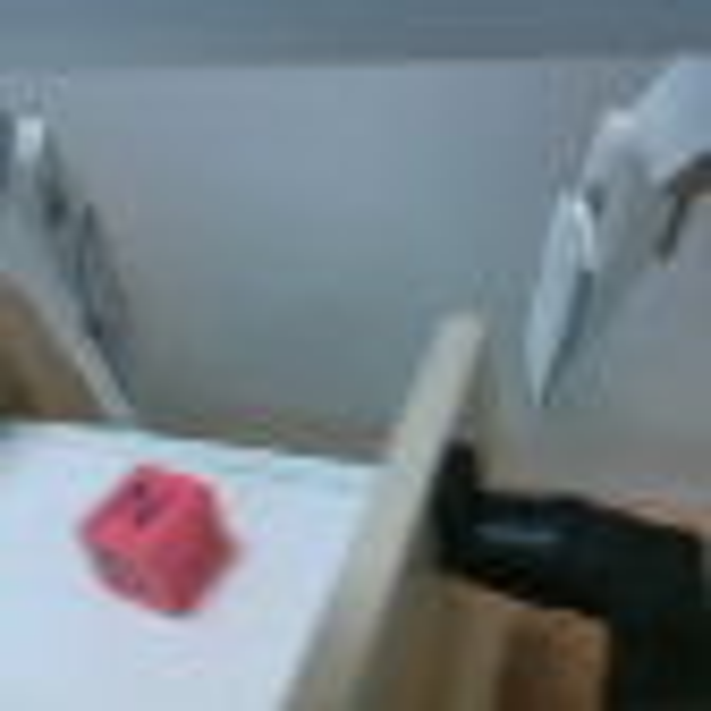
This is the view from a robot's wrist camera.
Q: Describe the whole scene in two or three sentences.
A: A pinkish-red cube with dark markings sits on a white surface inside what looks like an open drawer or box with pale wooden sides. A black handle-like part is attached to the outside of the near panel, with a brown surface below it. White gripper fingers reach in from the upper left and upper right in front of a plain grey-white background.
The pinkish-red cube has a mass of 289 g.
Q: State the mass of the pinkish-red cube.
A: The pinkish-red cube has a mass of 289 g.
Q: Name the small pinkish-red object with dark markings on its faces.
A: A cube-shaped block
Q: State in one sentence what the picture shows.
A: The picture shows a robot gripper's view of a lettered cube on a white surface beside a pale panel with a black handle-like part.
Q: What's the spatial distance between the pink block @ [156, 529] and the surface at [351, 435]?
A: 24.2 centimeters
